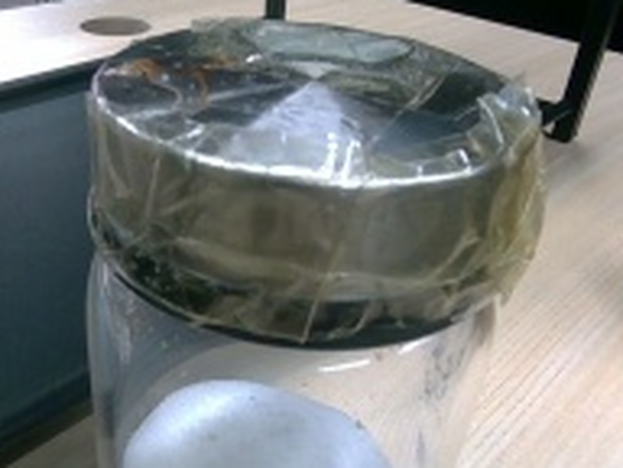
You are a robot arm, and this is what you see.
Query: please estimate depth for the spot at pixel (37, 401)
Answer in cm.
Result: 14.3 centimetres
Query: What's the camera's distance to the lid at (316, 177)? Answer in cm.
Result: 6.2 centimetres
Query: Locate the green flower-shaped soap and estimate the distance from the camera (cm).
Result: can't see any green flower-shaped soap
